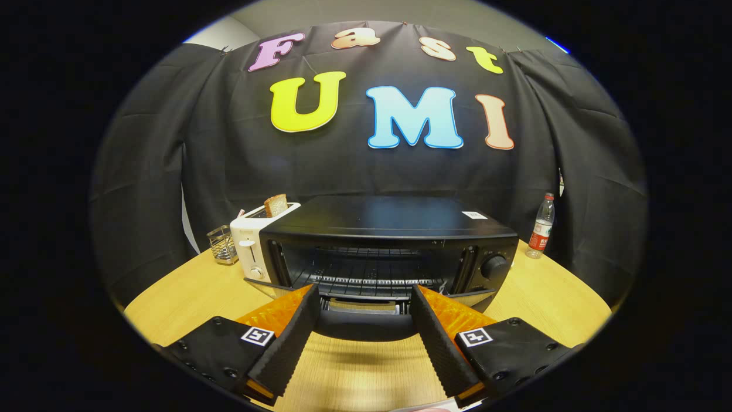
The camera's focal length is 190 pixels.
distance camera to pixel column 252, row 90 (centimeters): 59.2
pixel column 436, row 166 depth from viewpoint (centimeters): 64.8
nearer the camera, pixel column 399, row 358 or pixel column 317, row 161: pixel column 399, row 358
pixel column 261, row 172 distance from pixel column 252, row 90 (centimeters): 46.6
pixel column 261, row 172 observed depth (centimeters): 65.5
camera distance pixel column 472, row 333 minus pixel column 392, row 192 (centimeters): -61.2
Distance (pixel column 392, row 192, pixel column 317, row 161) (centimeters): 29.5
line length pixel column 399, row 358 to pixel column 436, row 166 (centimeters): 65.1
